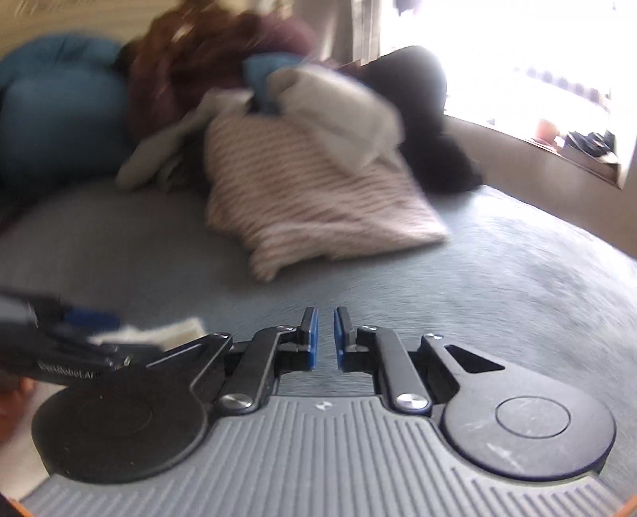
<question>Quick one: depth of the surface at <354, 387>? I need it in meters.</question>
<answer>0.214</answer>
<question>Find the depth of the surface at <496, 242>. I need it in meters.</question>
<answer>0.454</answer>
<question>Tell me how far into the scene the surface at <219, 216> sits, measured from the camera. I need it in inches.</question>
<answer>15.4</answer>
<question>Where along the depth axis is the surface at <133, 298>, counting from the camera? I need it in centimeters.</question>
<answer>26.2</answer>
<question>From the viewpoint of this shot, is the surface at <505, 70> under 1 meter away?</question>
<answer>nope</answer>
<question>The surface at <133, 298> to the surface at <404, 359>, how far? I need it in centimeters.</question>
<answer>28.9</answer>
